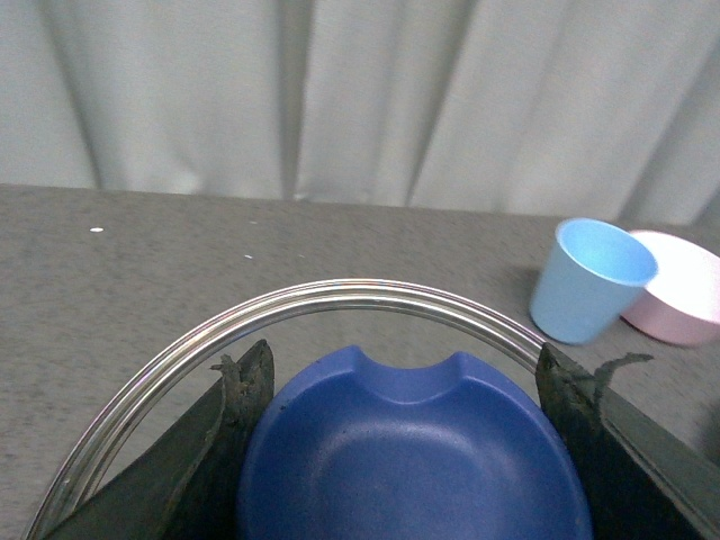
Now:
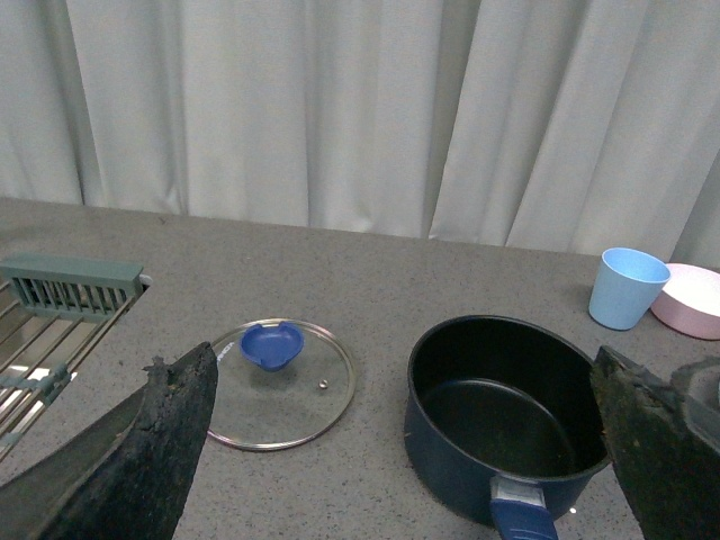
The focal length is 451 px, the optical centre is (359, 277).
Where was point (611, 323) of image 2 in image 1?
[562, 334]
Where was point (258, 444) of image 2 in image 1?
out of view
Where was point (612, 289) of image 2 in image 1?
[571, 290]
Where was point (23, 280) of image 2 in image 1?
out of view
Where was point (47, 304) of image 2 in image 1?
out of view
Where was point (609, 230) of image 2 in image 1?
[550, 179]
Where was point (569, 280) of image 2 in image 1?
[499, 259]
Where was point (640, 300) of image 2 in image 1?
[611, 307]
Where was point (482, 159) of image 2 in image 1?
[366, 70]
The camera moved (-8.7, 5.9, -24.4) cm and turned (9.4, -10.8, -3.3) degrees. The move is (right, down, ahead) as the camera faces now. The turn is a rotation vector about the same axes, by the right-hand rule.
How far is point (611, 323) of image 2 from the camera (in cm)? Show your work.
In image 1: (562, 334)
Lens distortion: small
With the camera's turn undone = (562, 334) rotated by (-9.4, 10.8, 3.3) degrees = (680, 439)
Shift in y = 439 - 323 = 116 px
Pixels from centre = 439 - 277 = 162 px
Depth = (focal length * move down - pixels from centre * move ahead) / shift = (451 * 5.9 - 162 * (-24.4)) / 116 = (2660.9 - (-3952.8)) / 116 = 6613.7 / 116 = 57.0 cm
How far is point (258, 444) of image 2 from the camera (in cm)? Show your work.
In image 1: out of view, so can't triangulate
Depth by eye ≈ 38.8 cm
